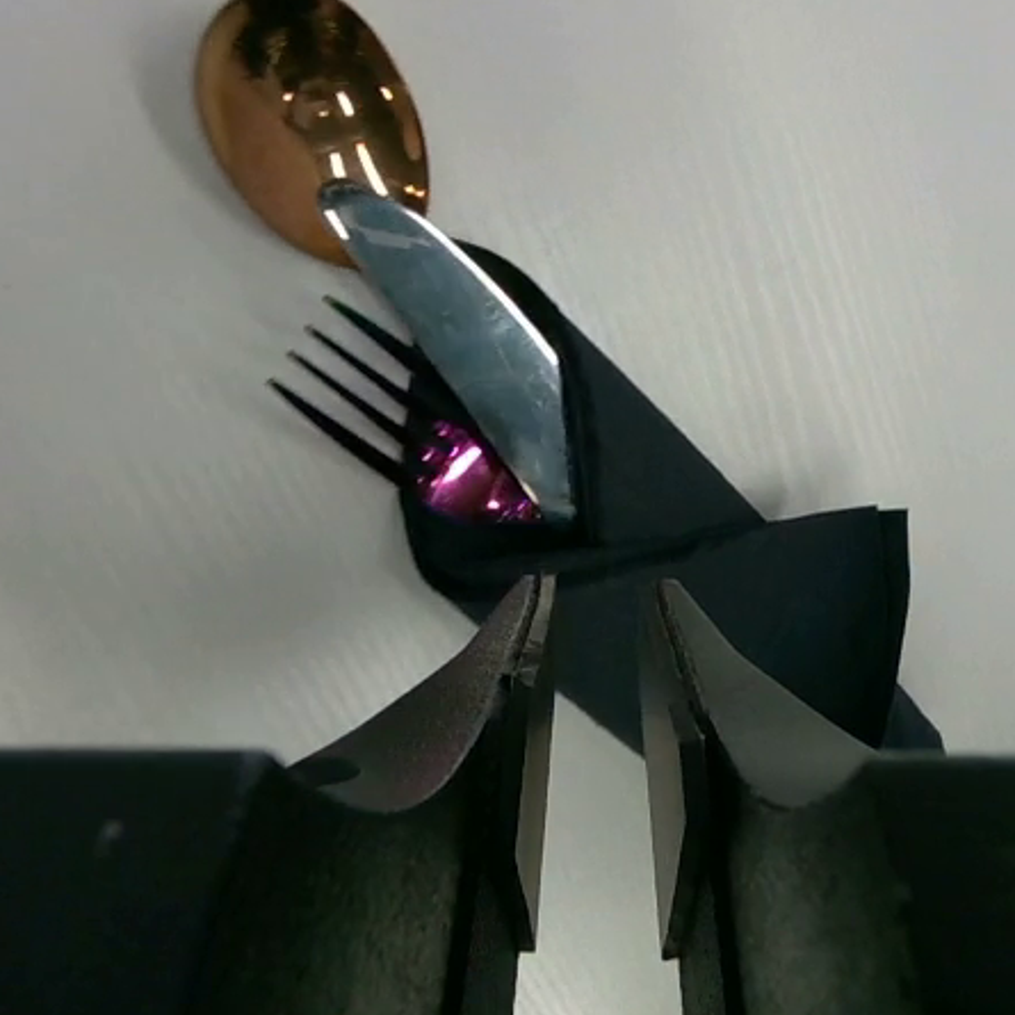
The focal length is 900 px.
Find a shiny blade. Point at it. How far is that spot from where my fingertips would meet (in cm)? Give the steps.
Where the fingertips would meet: pixel (595, 607), depth ≈ 14.9 cm
Shiny blade: pixel (473, 334), depth ≈ 18.8 cm
Ahead = object depth − fingertip depth = 18.8 − 14.9 = 3.9 cm
Right of the fingertips ≈ -2.7 cm
Down from the fingertips ≈ -5.3 cm
Total distance = √(ahead² + right² + down²) = √(3.9² + (-2.7)² + (-5.3)²) = 7.1 cm
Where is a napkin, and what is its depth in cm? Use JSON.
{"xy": [804, 594], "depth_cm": 23.3}
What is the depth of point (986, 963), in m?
0.030
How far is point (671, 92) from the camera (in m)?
0.212
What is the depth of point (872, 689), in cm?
24.7
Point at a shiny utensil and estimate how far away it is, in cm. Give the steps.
Position in the image: (306, 106)
Opposite edges: (229, 174), (391, 60)
Size in the image = √((391 − 229)² + (174 − 60)²) = 198 px
Physical size ≈ 3.8 cm
Depth = focal length × physical size / size in the image = 900 × 3.8 / 198 = 17.3 cm
